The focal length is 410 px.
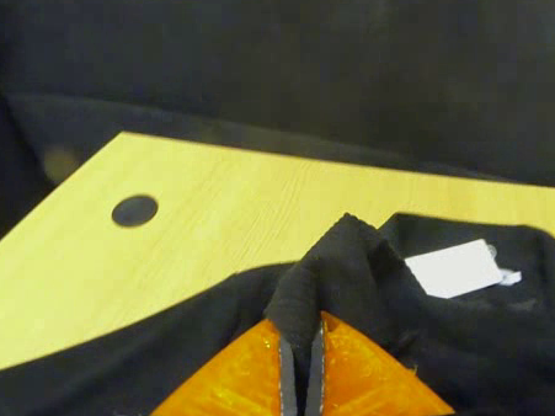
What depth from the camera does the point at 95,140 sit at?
660 mm

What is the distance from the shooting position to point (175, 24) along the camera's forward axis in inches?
18.52

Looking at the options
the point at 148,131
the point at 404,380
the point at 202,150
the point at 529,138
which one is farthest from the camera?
the point at 148,131

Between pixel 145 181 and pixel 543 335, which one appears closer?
pixel 543 335

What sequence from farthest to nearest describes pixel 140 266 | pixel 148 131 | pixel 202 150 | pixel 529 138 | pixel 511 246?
pixel 148 131 > pixel 202 150 > pixel 529 138 > pixel 140 266 > pixel 511 246

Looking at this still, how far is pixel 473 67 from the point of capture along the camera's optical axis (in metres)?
0.375

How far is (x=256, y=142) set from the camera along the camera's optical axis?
0.551 metres

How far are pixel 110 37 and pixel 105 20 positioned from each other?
0.031m

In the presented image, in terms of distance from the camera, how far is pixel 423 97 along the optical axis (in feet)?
1.395

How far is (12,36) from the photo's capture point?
22.73 inches

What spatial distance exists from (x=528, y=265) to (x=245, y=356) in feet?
0.893

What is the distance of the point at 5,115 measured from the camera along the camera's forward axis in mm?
710

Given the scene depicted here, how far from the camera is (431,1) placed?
345mm

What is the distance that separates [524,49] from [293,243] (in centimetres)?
32.5

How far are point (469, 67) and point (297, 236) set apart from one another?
0.899 ft

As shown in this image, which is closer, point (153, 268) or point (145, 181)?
point (153, 268)

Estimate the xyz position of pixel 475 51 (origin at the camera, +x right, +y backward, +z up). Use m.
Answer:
(0.210, -0.361, 0.184)

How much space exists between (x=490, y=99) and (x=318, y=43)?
0.210 metres

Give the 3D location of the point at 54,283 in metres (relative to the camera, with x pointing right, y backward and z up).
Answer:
(-0.211, -0.339, -0.086)

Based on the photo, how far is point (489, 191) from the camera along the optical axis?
14.90 inches

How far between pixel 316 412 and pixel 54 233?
398 mm

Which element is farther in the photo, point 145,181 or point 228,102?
point 228,102

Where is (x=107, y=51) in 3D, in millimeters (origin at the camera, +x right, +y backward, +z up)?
(-260, -533, 263)
